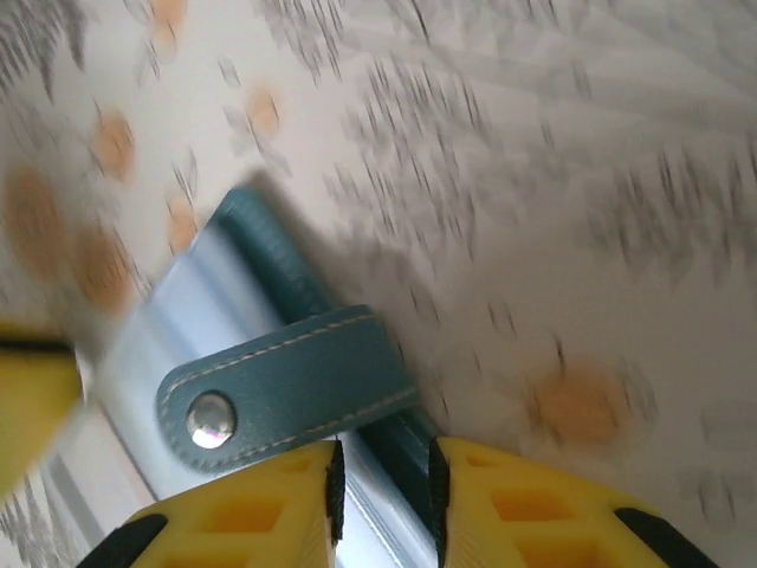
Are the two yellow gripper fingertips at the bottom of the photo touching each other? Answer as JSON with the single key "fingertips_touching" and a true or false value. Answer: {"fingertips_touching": false}
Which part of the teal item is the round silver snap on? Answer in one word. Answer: Strap
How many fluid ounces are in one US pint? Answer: 16 US fluid ounces
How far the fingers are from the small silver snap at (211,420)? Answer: Around 1.6 inches
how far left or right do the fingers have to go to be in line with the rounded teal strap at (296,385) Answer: Left: 0.8 inches
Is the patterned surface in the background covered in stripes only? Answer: No, it has a printed pattern of leafy shapes and orange spots.
